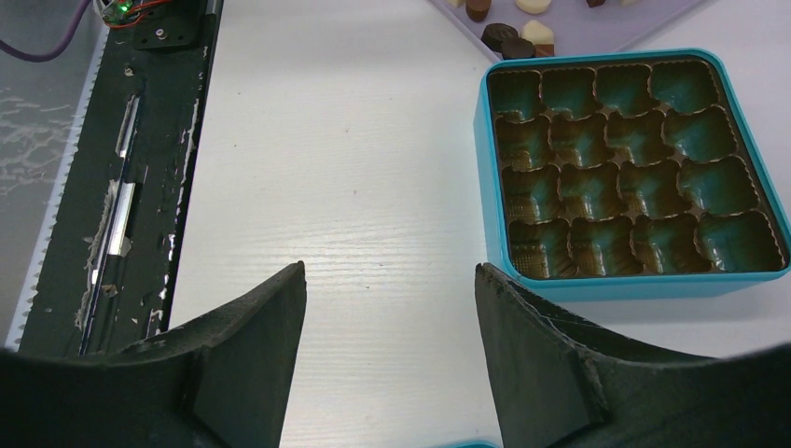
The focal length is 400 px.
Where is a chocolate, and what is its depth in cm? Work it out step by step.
Location: (498, 32)
Edge pixels: (487, 46), (508, 25)
Span in the image = sqrt((508 - 487)**2 + (46 - 25)**2) = 30 px
Real span ~ 2.8 cm
Depth = focal length * real span / span in the image = 400 * 2.8 / 30 = 37.3 cm
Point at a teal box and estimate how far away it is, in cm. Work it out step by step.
Location: (646, 135)
Edge pixels: (623, 53), (639, 297)
Span in the image = sqrt((639 - 623)**2 + (297 - 53)**2) = 245 px
Real span ~ 18.8 cm
Depth = focal length * real span / span in the image = 400 * 18.8 / 245 = 30.7 cm
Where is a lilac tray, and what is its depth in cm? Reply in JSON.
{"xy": [594, 30], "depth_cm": 39.5}
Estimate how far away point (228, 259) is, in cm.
33.8
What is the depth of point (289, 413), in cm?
29.1
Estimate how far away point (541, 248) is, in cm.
31.6
